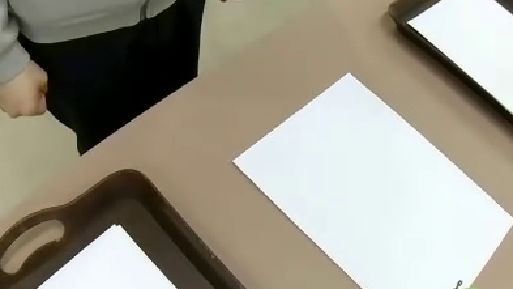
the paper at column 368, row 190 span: 295 millimetres
